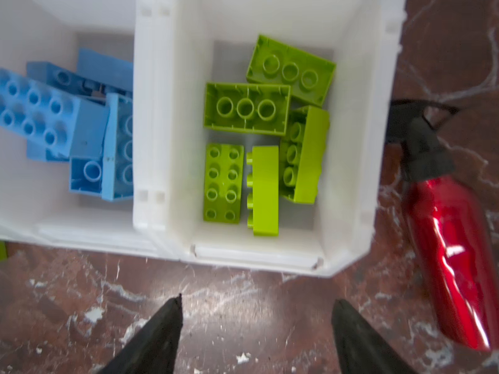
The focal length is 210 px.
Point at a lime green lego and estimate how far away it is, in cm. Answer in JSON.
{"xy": [281, 64], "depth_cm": 16.6}
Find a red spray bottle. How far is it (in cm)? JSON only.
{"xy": [446, 221], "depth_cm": 14.7}
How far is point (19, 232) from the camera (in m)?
0.15
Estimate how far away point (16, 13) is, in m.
0.14
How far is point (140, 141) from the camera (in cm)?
11.2
